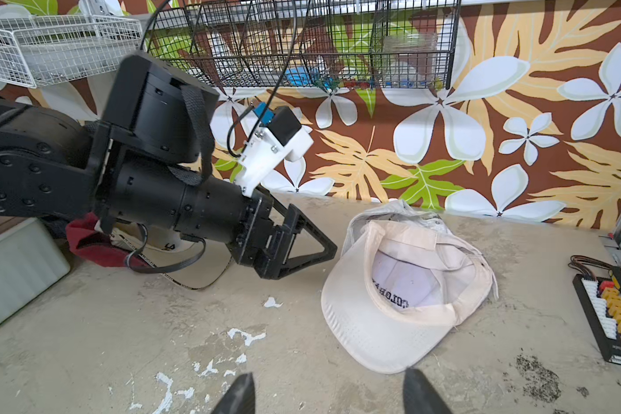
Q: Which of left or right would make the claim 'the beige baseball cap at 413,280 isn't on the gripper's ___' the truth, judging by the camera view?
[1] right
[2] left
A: 2
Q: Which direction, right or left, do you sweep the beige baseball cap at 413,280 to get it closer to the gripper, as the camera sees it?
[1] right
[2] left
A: 2
